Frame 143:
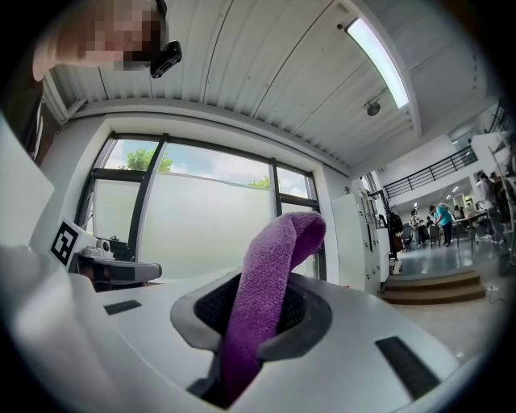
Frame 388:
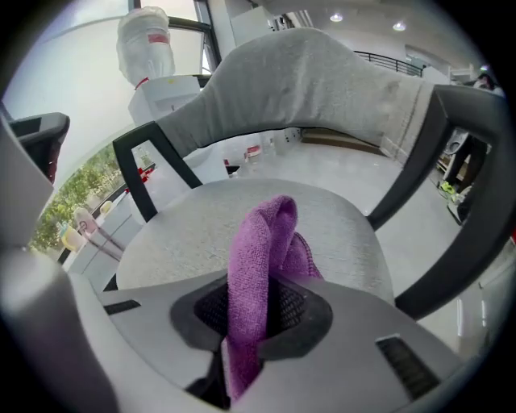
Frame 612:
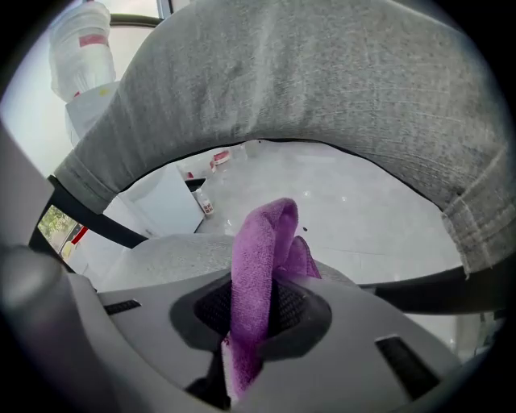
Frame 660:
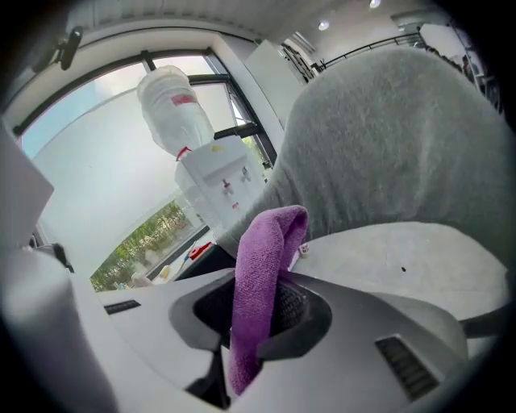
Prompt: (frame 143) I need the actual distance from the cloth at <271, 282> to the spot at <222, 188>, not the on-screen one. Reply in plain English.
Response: The Euclidean distance from the cloth at <271, 282> to the spot at <222, 188> measures 1.5 m.

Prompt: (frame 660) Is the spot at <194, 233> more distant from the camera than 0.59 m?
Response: yes

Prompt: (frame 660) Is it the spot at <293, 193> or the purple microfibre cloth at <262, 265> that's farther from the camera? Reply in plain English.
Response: From the camera's viewpoint, the farther of the spot at <293, 193> and the purple microfibre cloth at <262, 265> is the spot at <293, 193>.

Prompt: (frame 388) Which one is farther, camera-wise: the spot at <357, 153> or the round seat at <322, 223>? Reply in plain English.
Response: From the camera's viewpoint, the farther of the spot at <357, 153> and the round seat at <322, 223> is the spot at <357, 153>.

